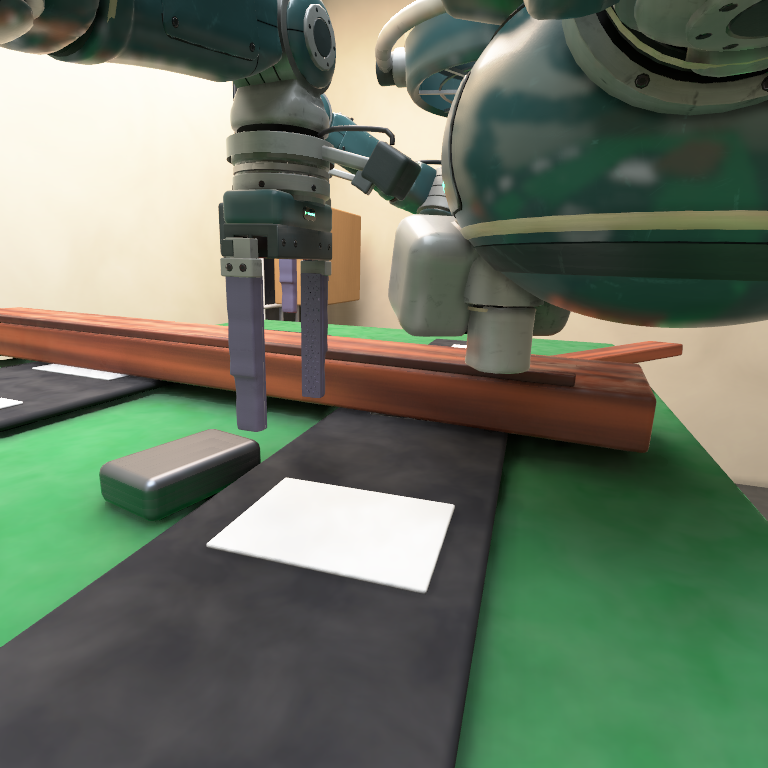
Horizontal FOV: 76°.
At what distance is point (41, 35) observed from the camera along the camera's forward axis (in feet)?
0.578

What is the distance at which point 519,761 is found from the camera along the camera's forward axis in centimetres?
17.0

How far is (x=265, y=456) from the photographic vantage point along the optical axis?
428mm

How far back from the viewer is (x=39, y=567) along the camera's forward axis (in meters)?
0.267

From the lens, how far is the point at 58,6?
0.537 ft

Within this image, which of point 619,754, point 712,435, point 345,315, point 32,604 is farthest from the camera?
point 345,315

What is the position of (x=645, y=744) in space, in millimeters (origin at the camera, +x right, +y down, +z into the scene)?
(94, 130, 177)

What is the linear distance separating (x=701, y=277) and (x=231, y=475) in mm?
313

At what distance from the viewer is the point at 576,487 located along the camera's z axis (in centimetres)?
38.5

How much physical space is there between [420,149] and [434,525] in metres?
2.288

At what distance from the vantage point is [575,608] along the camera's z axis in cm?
24.7

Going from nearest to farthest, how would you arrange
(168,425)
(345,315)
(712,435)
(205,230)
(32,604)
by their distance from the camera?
1. (32,604)
2. (168,425)
3. (205,230)
4. (712,435)
5. (345,315)

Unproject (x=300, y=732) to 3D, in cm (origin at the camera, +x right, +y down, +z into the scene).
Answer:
(-2.7, 11.4, 16.0)

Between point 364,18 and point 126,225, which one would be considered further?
point 364,18

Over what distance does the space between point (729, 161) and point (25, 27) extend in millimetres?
242

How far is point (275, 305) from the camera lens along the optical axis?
83.11 inches

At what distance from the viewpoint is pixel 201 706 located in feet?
0.554

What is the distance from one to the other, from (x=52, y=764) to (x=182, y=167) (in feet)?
5.568

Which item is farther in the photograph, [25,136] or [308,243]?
[25,136]

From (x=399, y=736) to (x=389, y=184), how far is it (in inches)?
10.39

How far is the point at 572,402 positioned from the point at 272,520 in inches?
10.60

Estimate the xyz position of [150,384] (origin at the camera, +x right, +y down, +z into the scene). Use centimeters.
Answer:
(-28.9, 0.1, 60.7)

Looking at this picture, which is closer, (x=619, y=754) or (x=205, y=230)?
(x=619, y=754)
